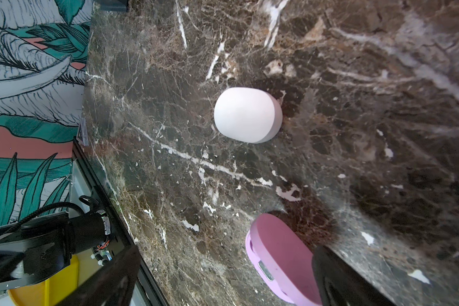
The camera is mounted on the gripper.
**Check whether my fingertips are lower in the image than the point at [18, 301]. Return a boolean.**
False.

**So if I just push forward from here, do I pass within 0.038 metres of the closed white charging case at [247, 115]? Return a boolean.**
false

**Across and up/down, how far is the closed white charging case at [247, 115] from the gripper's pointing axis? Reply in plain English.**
Shift 0.02 metres right and 0.05 metres up.

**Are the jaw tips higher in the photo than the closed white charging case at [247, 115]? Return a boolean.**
False.

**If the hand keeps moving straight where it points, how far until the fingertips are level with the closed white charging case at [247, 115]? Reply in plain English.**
Around 0.08 metres forward.

